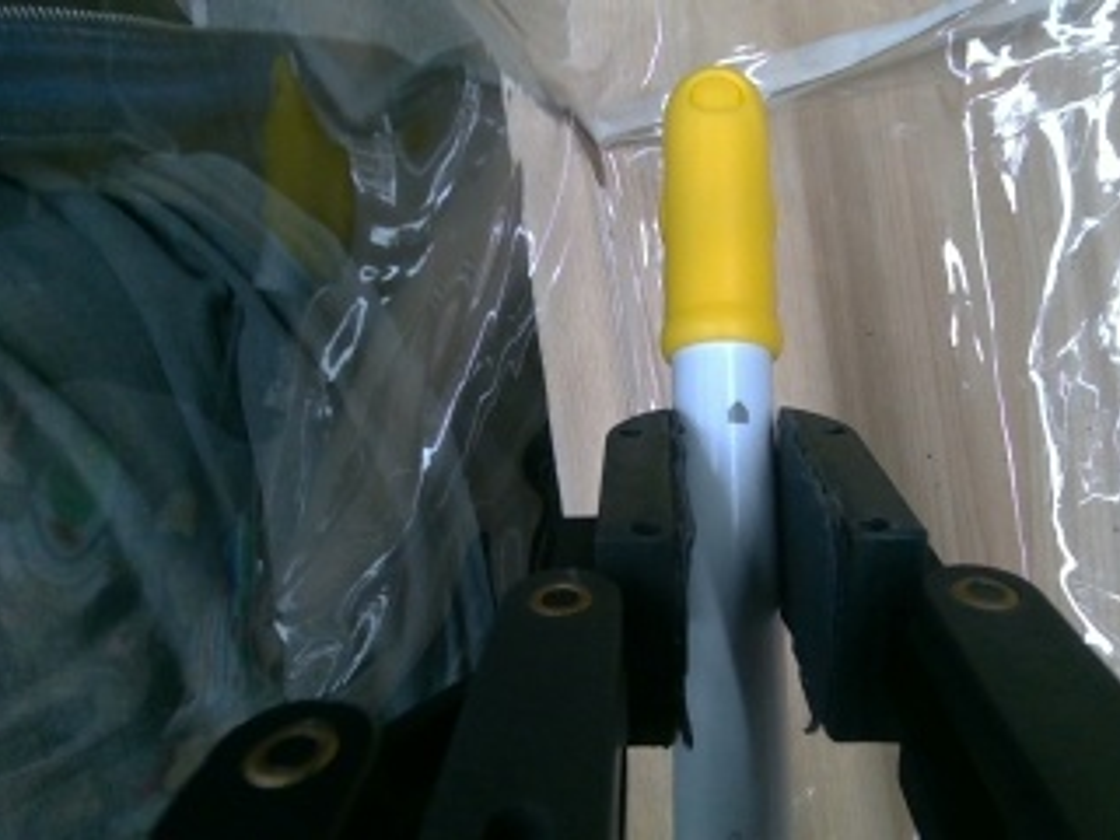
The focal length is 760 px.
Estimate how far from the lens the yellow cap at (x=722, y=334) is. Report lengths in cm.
Maybe 10.7 centimeters.
